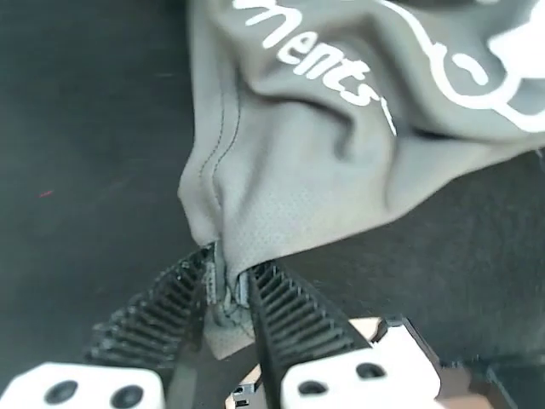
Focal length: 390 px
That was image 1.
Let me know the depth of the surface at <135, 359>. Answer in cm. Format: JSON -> {"answer_cm": 8.2}
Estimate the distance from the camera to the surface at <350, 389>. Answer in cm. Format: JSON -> {"answer_cm": 7.3}
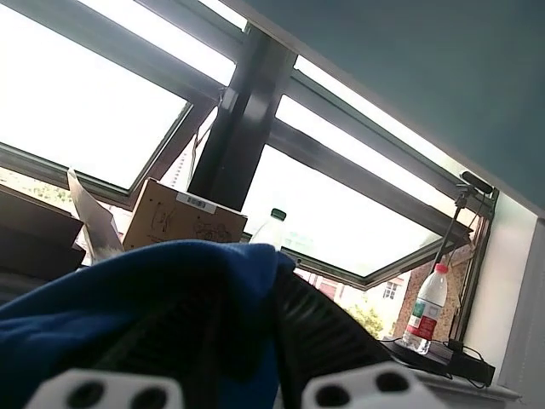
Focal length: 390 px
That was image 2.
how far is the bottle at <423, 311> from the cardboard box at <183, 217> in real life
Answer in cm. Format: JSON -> {"answer_cm": 64.5}
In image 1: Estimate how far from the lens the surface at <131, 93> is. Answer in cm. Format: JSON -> {"answer_cm": 16.9}
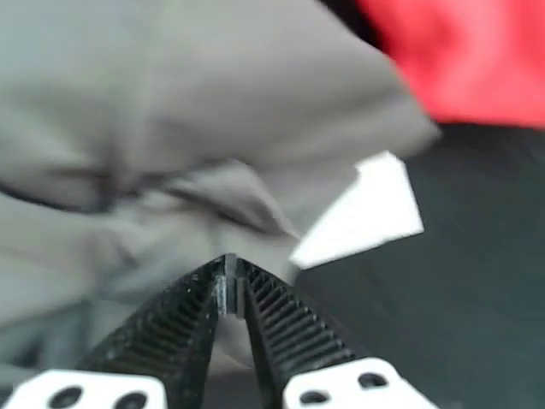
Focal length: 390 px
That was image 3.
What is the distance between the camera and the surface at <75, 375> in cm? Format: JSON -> {"answer_cm": 8.4}
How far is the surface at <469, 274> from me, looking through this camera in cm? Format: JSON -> {"answer_cm": 16.7}
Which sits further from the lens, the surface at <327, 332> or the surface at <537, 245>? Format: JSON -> {"answer": "surface at <537, 245>"}
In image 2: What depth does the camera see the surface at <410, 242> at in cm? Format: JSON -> {"answer_cm": 149.4}
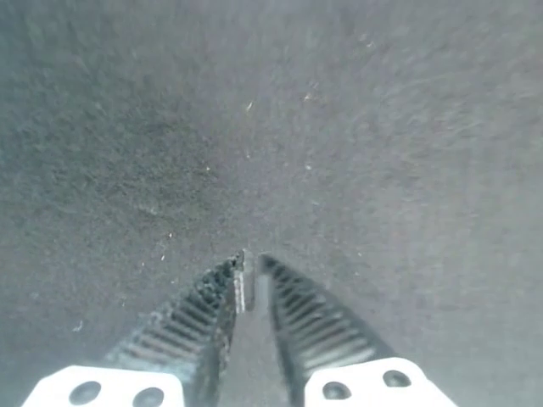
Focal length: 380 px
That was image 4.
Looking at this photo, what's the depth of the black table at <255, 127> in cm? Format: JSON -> {"answer_cm": 14.2}
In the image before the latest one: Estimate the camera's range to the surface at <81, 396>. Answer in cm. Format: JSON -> {"answer_cm": 8.0}
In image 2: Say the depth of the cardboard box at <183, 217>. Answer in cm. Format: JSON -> {"answer_cm": 71.6}
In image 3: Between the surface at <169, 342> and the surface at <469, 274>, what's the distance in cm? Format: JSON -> {"answer_cm": 12.8}
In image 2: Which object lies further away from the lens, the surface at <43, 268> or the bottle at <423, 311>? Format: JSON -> {"answer": "bottle at <423, 311>"}
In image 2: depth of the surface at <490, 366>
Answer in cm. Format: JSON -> {"answer_cm": 101.5}
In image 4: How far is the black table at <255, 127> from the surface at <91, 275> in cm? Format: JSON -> {"answer_cm": 8.8}
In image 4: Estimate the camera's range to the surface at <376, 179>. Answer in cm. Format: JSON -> {"answer_cm": 15.1}
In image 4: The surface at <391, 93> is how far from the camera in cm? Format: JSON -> {"answer_cm": 14.2}
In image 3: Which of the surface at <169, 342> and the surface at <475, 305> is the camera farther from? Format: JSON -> {"answer": "surface at <475, 305>"}
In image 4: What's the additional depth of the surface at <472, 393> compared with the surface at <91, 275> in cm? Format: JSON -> {"answer_cm": 3.0}
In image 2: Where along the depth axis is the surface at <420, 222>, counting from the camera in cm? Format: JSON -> {"answer_cm": 131.5}
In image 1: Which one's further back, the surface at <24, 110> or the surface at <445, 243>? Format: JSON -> {"answer": "surface at <445, 243>"}
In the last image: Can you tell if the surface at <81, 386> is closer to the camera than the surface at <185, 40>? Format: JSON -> {"answer": true}
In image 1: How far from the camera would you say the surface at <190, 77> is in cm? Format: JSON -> {"answer_cm": 16.8}
